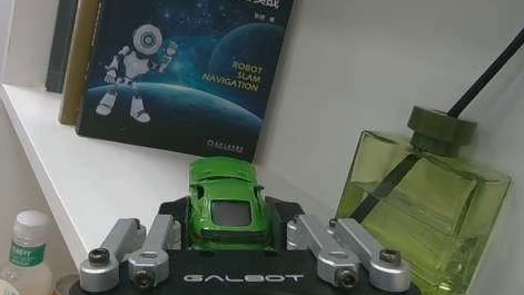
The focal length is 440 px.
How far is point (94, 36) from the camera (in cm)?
43.5
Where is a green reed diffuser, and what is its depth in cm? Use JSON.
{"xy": [428, 203], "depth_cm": 28.2}
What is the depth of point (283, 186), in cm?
43.3
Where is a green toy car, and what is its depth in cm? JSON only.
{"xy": [228, 214], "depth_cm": 20.1}
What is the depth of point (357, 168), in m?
0.331
